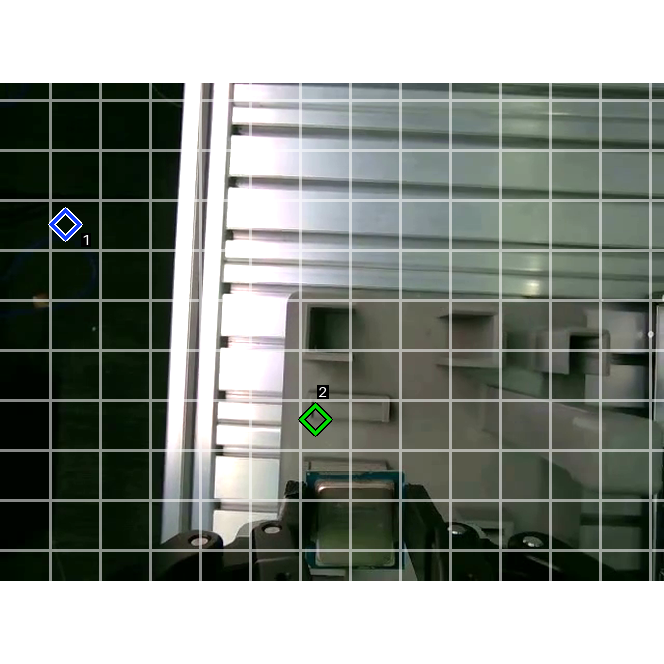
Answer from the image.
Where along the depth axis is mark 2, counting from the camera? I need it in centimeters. 29.3
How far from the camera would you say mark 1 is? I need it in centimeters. 115.9
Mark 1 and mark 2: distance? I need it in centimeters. 120.8
